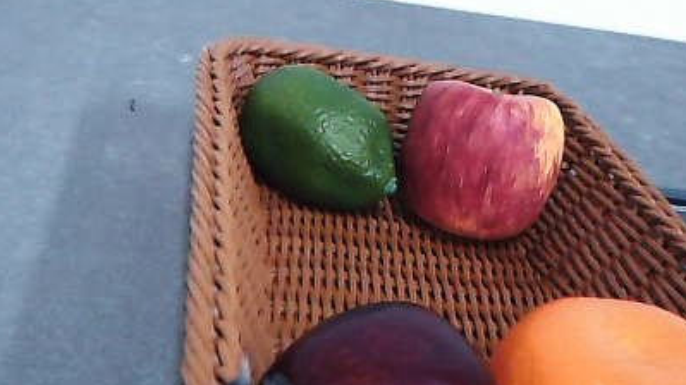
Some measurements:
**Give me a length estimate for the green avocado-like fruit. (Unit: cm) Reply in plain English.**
The maximum extent of the green avocado-like fruit is roughly 8.1 cm.

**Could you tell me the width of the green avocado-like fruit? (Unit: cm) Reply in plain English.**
The span of the green avocado-like fruit from edge to edge is 5.7 cm.

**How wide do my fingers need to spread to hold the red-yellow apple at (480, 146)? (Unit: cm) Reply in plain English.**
The physical width of the red-yellow apple at (480, 146) comes out to 6.8 cm.

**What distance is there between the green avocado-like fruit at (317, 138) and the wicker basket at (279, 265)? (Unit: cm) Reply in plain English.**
Between the green avocado-like fruit at (317, 138) and the wicker basket at (279, 265), the distance is 6.1 cm.

